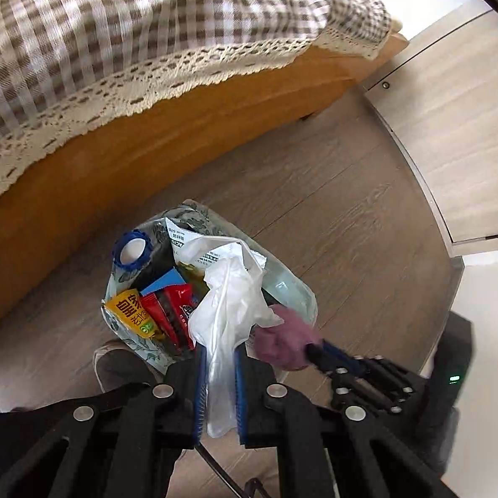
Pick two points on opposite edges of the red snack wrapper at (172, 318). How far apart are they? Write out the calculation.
True span ≈ 8.6 cm
Endpoints: (164, 287), (181, 349)
Span in the image = sqrt((181 - 164)^2 + (349 - 287)^2) = 64 px
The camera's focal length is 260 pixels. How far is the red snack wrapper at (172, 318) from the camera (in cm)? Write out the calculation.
Distance from the camera = focal length * true span / span in the image = 260 * 8.6 / 64 = 34.9 cm
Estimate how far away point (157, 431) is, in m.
0.060
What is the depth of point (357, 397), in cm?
16.3
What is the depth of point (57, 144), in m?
0.125
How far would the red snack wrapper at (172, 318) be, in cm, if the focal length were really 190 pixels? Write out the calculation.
Distance from the camera = focal length * true span / span in the image = 190 * 8.6 / 64 = 25.5 cm
